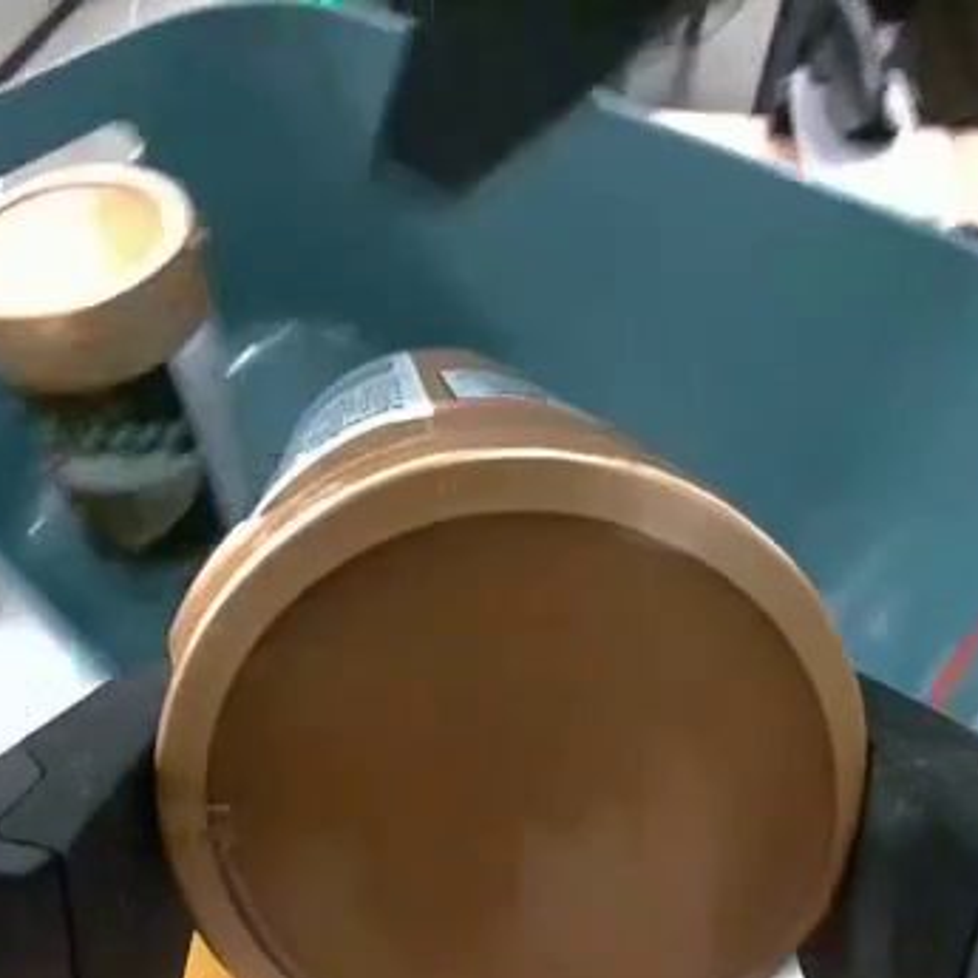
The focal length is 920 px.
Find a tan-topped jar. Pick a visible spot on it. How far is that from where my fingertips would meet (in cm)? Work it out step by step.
Where the fingertips would meet: pixel (479, 678), depth ≈ 11.0 cm
Tan-topped jar: pixel (511, 749), depth ≈ 7.8 cm
Ahead = object depth - fingertip depth = 7.8 - 11.0 = -3.2 cm
Right of the fingertips ≈ 0.0 cm
Down from the fingertips ≈ 0.1 cm
Total distance = √(ahead² + right² + down²) = √((-3.2)² + 0.0² + 0.1²) = 3.2 cm
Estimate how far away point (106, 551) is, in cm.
27.9
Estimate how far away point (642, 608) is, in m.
0.07
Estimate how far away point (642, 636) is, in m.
0.08
